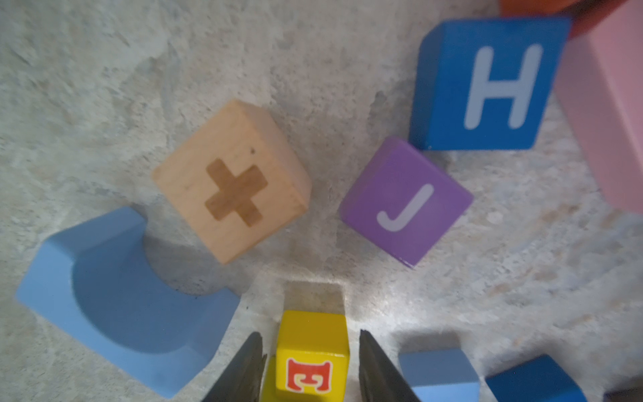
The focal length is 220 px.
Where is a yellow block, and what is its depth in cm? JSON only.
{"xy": [313, 352], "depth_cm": 8.4}
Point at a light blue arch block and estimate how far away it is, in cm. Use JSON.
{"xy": [92, 285], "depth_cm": 7.4}
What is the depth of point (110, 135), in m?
0.082
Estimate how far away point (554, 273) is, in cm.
8.8
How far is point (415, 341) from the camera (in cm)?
10.4
